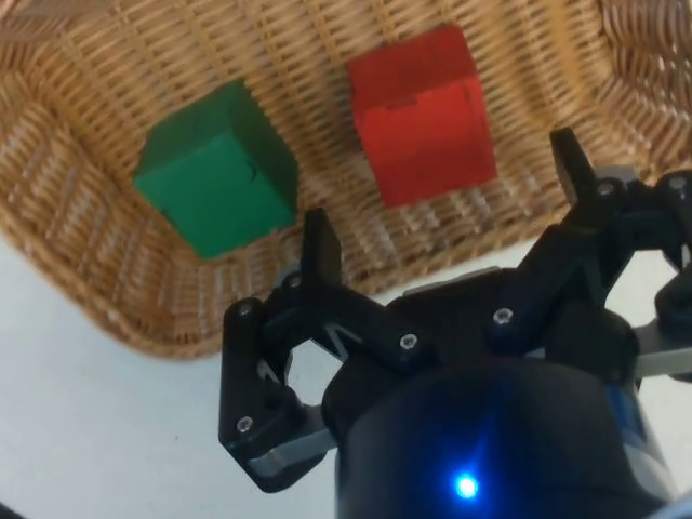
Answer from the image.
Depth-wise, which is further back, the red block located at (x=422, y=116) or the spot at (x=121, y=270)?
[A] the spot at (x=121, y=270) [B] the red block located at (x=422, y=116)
[A] the spot at (x=121, y=270)
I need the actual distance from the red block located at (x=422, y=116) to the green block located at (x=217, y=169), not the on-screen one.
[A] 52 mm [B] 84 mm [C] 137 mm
[B] 84 mm
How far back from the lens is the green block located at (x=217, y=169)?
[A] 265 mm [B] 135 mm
[A] 265 mm
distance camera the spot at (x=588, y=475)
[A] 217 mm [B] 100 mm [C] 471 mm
[B] 100 mm
